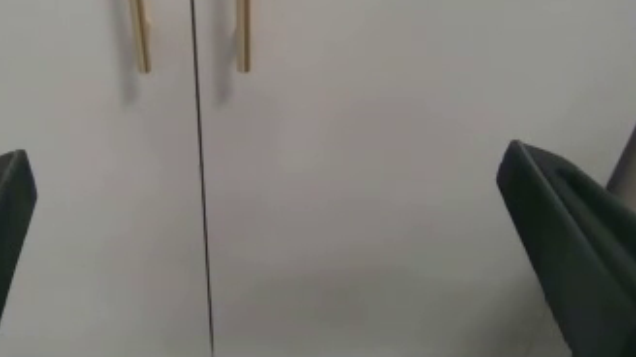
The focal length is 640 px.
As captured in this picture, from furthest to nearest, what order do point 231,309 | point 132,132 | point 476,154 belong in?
1. point 231,309
2. point 476,154
3. point 132,132

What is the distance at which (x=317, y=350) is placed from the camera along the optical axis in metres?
0.797

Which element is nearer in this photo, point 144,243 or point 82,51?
point 82,51

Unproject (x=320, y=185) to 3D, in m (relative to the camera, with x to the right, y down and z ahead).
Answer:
(-0.001, 0.006, 0.620)

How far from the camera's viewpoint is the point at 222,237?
647 mm

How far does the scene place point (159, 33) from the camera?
0.493 m

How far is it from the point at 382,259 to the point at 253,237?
147 millimetres

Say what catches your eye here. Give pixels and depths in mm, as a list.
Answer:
- cabinet doors (185,92): 530 mm

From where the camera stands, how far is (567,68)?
57.8 centimetres

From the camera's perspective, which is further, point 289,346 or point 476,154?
point 289,346

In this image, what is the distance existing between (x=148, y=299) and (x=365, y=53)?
36.8 cm

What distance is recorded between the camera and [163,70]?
1.685ft

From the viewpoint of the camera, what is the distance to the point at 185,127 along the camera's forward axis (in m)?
0.552

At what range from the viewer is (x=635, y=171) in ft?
2.216

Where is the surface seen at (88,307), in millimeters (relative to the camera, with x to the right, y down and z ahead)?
(-264, 147, 691)

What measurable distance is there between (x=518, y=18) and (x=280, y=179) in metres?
0.244

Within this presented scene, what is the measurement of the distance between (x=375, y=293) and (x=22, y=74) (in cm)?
44.9

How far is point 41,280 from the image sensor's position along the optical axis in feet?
2.139
